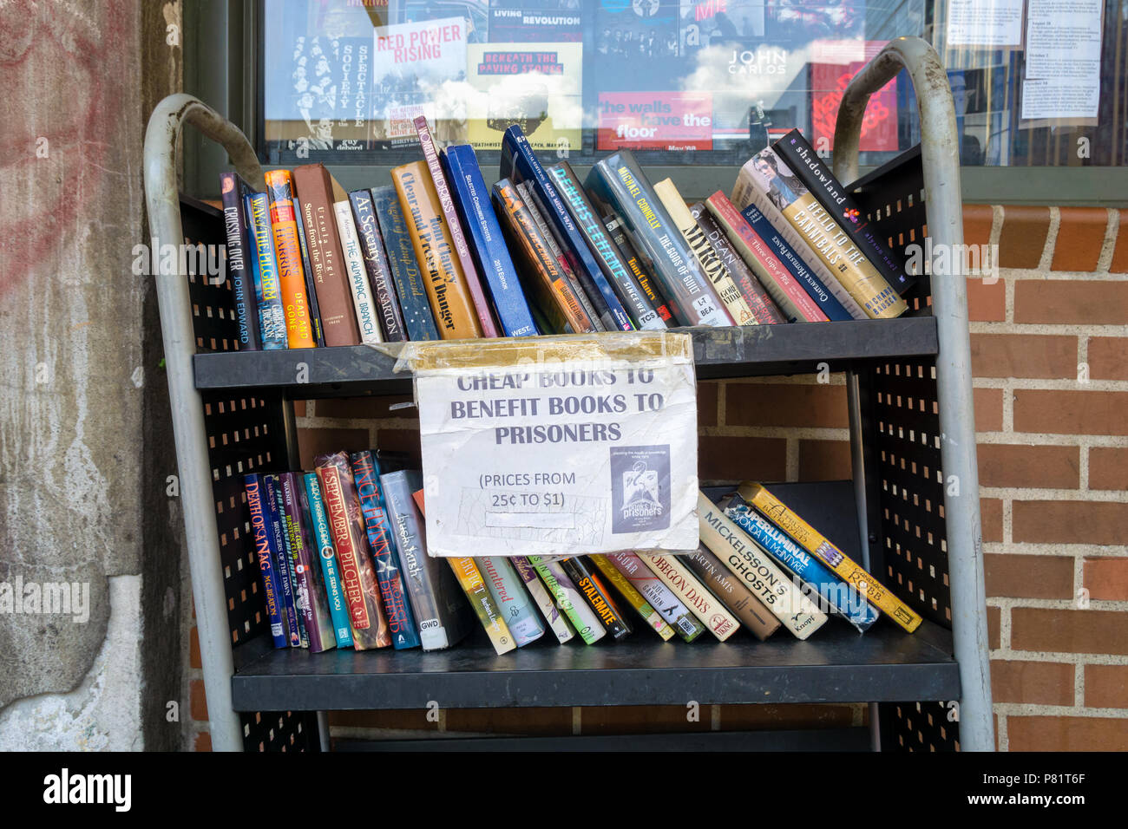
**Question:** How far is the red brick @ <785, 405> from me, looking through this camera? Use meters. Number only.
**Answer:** 1.137

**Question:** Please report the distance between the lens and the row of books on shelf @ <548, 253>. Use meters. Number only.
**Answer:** 0.876

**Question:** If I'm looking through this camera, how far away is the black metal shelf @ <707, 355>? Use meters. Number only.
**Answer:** 0.805

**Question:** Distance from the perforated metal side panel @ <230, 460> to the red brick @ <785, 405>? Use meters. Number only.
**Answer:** 0.696

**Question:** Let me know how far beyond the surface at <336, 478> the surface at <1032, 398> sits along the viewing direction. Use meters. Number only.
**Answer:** 0.201

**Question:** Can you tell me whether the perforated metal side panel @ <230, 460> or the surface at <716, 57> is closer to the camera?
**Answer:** perforated metal side panel @ <230, 460>

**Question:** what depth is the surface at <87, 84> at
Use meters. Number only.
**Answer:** 1.045

